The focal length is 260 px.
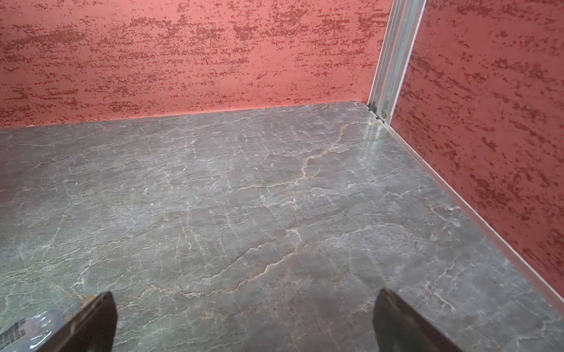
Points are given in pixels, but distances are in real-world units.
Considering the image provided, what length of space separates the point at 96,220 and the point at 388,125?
19.11 inches

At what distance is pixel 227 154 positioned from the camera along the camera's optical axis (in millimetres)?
349

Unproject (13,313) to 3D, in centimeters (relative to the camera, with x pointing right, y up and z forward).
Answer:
(-21.1, -10.2, 18.4)

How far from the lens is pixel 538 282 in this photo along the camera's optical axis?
12.19 inches

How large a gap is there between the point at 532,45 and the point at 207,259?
1.195 feet

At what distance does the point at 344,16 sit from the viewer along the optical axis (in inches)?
16.50

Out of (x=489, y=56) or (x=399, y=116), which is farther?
(x=399, y=116)

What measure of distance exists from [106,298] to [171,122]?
36.2 centimetres

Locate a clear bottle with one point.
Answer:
(4, 351)

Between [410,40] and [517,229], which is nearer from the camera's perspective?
[517,229]

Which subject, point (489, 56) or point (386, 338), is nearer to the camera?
point (386, 338)

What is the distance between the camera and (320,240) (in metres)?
0.260

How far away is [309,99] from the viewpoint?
49.6 centimetres

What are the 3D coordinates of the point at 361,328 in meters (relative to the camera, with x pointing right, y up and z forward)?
(0.054, -0.101, 0.208)

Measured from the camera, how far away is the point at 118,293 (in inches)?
8.06

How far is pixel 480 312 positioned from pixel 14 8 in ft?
1.989

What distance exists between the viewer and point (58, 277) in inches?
8.18

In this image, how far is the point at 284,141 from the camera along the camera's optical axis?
37.8 centimetres
